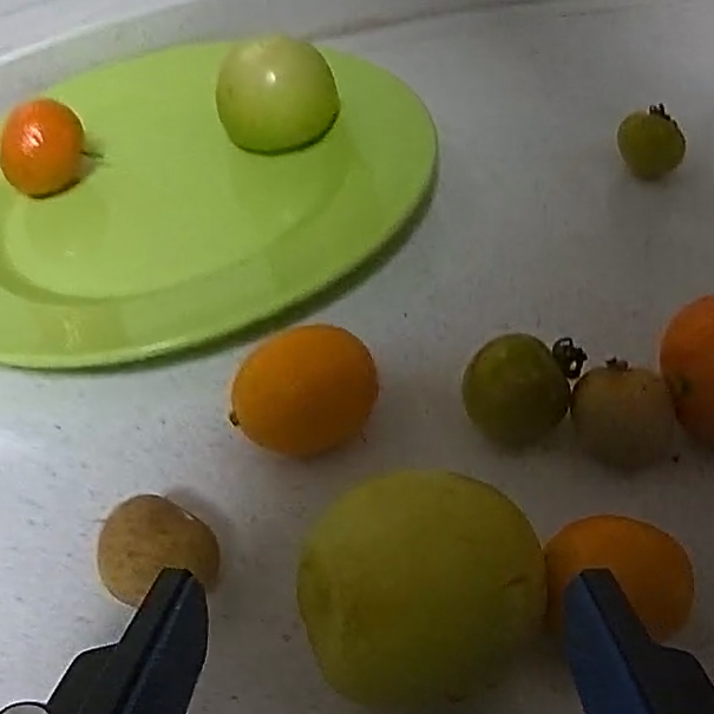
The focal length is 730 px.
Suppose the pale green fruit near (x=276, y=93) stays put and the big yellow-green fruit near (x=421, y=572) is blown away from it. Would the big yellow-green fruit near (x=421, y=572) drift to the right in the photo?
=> yes
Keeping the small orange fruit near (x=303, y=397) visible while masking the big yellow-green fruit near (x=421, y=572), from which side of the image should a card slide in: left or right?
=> right
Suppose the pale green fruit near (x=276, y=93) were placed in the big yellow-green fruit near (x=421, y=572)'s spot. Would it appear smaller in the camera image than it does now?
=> no
